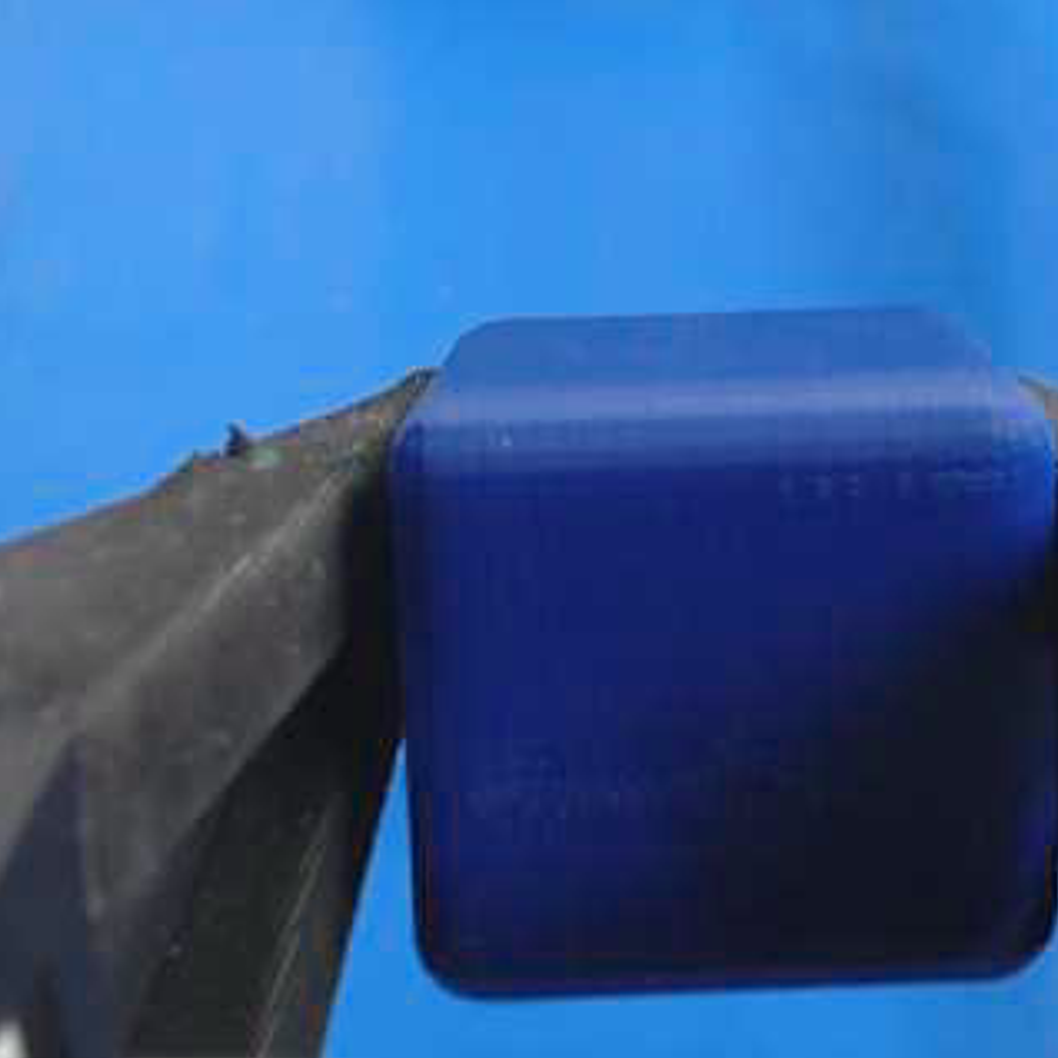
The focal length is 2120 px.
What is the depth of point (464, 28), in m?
0.561
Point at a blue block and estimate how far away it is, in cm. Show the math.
Location: (730, 673)
Edges: (405, 662), (1047, 640)
Size in the image = sqrt((1047 - 405)^2 + (662 - 640)^2) = 642 px
Actual size: about 4.4 cm
Distance = focal length * actual size / size in the image = 2120 * 4.4 / 642 = 14.5 cm
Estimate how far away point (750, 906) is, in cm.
15.1
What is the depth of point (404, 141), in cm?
53.6
